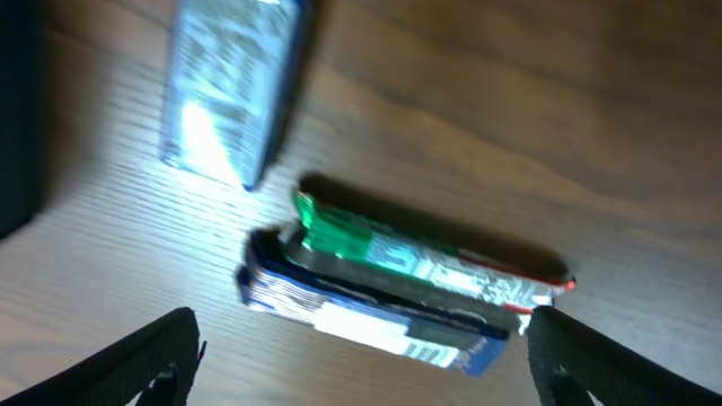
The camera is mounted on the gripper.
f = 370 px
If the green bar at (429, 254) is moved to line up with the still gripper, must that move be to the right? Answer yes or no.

No.

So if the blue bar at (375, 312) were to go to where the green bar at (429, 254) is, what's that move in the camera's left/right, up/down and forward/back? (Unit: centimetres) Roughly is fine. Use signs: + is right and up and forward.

2, 3, -1

